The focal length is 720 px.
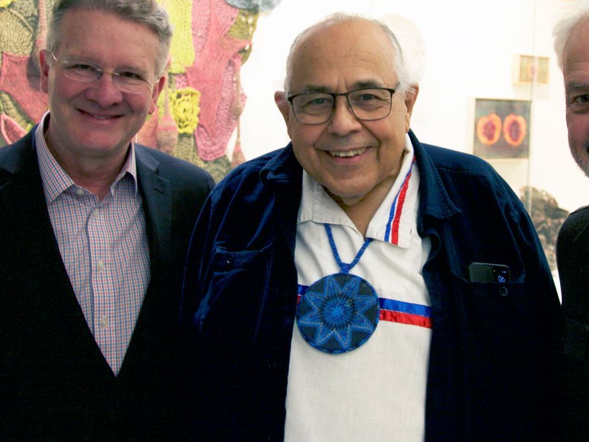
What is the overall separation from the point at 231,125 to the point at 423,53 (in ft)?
4.66

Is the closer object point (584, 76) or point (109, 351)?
point (584, 76)

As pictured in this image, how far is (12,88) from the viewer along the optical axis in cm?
246

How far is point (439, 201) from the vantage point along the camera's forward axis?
1.56 meters

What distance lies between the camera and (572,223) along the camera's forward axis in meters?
1.67

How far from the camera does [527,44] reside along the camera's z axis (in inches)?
151

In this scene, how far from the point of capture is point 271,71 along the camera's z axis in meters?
3.03

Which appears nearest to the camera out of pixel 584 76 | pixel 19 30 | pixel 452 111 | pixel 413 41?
pixel 584 76

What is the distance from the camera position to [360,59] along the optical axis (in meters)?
1.49

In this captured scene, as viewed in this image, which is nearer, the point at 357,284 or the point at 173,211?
the point at 357,284

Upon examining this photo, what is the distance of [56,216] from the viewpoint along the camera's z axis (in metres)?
1.67

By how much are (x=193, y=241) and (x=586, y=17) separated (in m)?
1.02

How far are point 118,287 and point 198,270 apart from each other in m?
0.18

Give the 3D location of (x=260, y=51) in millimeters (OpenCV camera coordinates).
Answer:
(-138, -708, 2979)

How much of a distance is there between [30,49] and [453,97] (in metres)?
2.06

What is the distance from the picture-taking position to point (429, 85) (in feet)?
11.7

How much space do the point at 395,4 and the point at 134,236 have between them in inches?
82.8

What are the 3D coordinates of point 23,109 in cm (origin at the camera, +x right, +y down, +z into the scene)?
(-91, -38, 250)

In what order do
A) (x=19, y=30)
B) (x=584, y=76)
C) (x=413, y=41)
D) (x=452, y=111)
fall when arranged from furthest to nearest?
1. (x=452, y=111)
2. (x=19, y=30)
3. (x=413, y=41)
4. (x=584, y=76)

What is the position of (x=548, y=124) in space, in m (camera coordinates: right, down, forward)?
(1.45, -0.55, 3.99)

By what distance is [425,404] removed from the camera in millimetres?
1446

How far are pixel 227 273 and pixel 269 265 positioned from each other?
0.33 feet

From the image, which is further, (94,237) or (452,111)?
(452,111)
